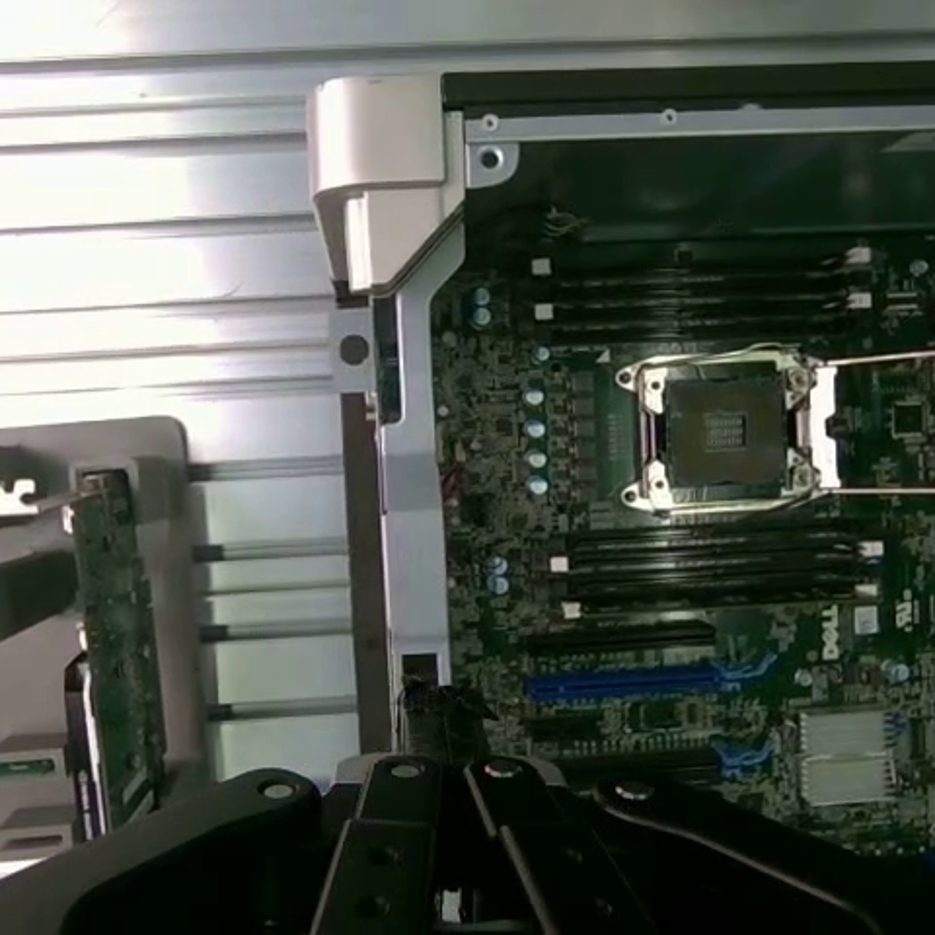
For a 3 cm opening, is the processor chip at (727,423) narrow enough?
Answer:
no
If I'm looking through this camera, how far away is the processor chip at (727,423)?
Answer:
14.3 in.
